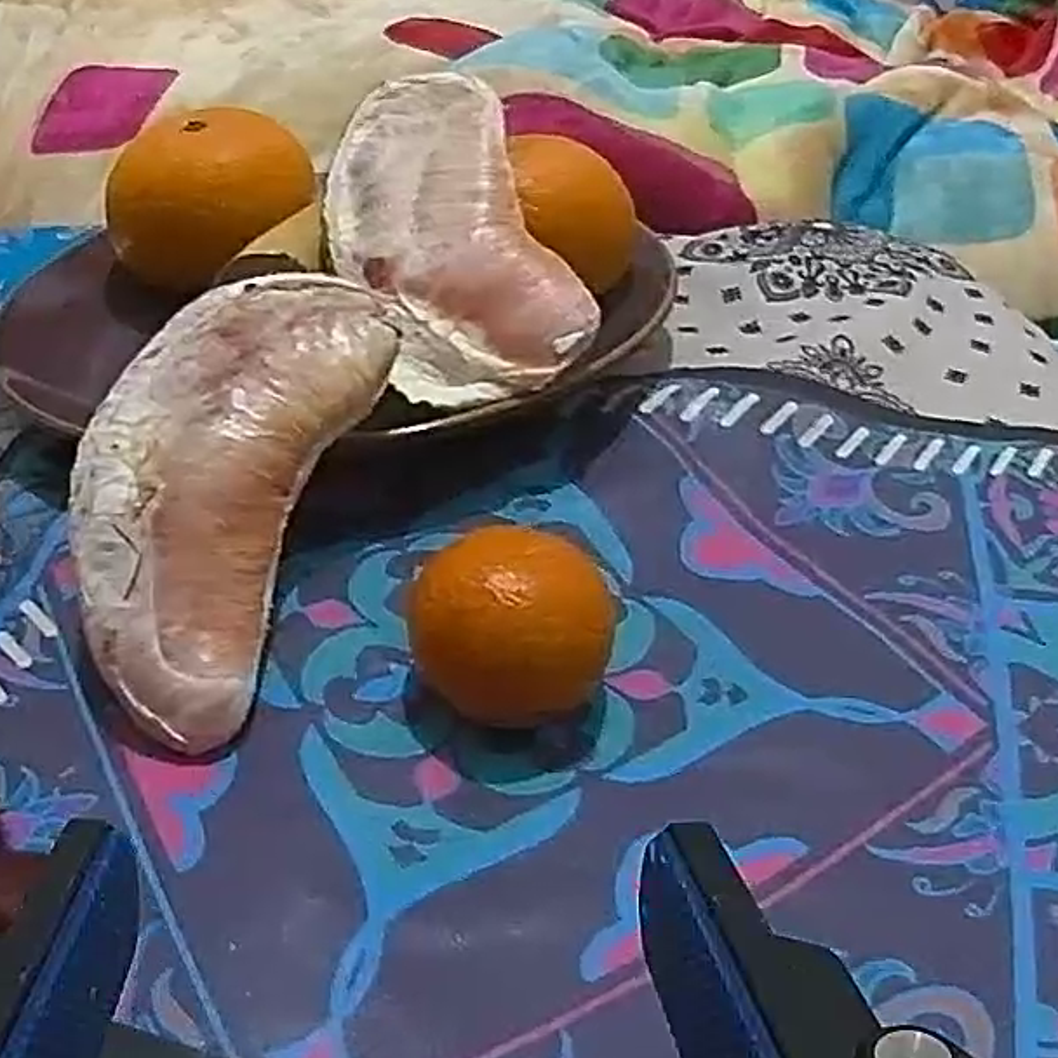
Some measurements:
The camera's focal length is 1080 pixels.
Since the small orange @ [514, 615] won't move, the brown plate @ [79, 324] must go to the right in the image to meet it.
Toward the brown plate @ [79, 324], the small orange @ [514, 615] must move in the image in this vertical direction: up.
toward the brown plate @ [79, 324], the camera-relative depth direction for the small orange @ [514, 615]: farther
